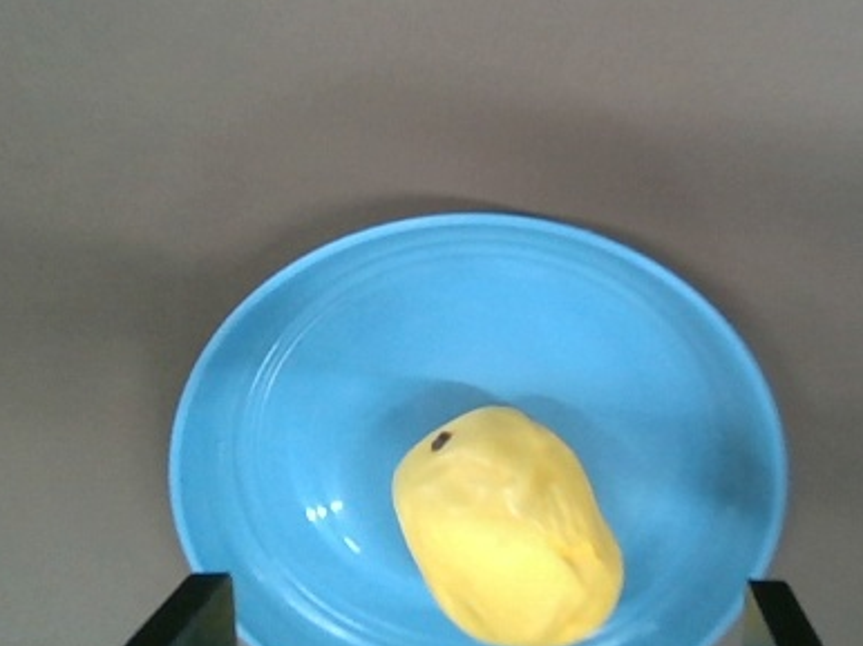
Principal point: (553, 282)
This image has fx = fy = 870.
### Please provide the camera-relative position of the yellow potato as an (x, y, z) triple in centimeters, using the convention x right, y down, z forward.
(-1.1, 7.9, 25.6)

